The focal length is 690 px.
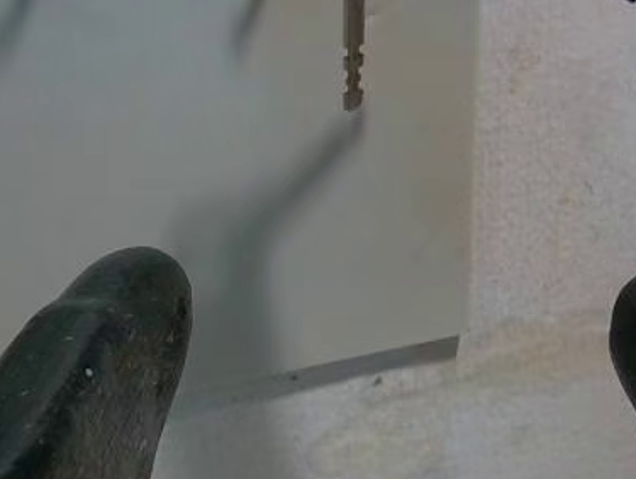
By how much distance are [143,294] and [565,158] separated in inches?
8.41

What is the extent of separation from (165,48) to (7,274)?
8.0 cm

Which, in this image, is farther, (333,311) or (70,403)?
(333,311)

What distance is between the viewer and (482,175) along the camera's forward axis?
0.250 meters

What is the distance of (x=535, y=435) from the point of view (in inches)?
11.94

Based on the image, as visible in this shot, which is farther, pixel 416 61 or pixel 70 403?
pixel 416 61

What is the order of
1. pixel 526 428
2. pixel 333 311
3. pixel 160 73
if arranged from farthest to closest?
pixel 526 428 → pixel 333 311 → pixel 160 73

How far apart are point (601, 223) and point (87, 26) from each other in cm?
20.5

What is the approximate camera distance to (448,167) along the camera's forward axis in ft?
0.797

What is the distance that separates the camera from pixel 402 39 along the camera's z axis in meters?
0.221

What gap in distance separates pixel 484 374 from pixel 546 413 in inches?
1.73

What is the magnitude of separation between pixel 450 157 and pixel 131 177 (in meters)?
0.108

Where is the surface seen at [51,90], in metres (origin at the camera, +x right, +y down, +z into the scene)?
(-0.074, -0.041, 0.194)

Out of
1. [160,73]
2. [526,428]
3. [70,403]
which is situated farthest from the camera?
[526,428]

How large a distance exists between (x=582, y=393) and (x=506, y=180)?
11.5 centimetres

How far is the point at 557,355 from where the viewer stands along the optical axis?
11.49 inches

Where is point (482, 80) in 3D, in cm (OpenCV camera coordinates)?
(5.8, -5.5, 23.7)

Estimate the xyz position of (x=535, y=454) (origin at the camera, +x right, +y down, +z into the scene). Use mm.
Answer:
(99, 97, 307)

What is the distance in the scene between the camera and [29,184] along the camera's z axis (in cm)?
20.0

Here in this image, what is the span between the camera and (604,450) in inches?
12.65

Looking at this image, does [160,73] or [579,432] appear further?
[579,432]

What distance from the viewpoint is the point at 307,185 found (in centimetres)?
22.7

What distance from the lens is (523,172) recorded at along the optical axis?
256mm
